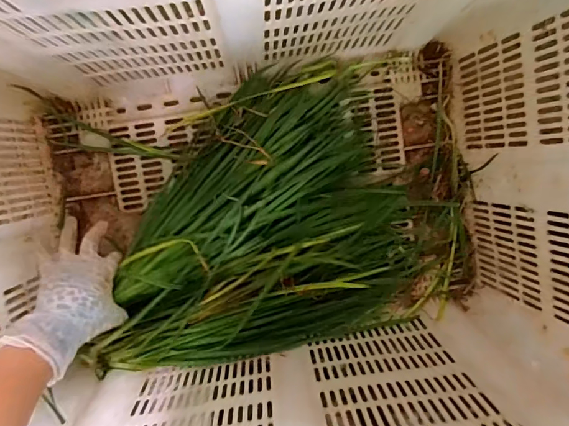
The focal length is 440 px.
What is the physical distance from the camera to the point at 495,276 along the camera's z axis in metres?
0.624

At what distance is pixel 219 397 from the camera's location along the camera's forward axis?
53.1cm

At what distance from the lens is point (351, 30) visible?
545 mm

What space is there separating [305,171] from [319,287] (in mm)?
161

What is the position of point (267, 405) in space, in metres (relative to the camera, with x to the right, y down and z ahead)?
(-0.020, 0.217, 0.498)

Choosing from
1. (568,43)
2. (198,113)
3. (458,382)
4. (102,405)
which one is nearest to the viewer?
(568,43)

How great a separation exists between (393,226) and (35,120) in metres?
0.528

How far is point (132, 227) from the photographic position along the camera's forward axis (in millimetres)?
651

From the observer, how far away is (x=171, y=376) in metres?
0.595

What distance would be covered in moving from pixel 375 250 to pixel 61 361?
1.367 feet

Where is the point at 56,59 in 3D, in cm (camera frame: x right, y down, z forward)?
(-25.5, -17.2, 49.4)

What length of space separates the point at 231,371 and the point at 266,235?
0.186 metres

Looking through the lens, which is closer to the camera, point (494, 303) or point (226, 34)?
point (226, 34)

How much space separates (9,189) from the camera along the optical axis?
0.534 metres

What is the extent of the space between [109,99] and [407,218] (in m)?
0.461

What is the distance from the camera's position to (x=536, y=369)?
488 mm

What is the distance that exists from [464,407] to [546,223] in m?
0.221

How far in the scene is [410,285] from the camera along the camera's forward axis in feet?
2.192

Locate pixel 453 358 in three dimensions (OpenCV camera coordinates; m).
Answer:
(0.208, 0.179, 0.548)

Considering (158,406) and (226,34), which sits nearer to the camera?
(226,34)

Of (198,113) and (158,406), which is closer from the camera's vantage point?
(158,406)

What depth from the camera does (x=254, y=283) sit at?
59.7cm

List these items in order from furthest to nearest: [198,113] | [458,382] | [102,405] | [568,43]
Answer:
[198,113], [102,405], [458,382], [568,43]
